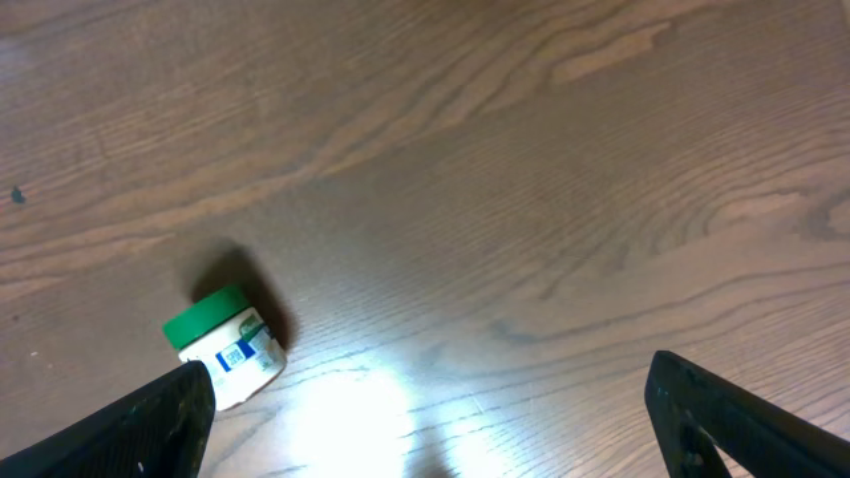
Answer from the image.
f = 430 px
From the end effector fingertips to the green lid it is 29.0 centimeters.
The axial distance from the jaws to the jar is 19.0 centimeters.
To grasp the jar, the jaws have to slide left.
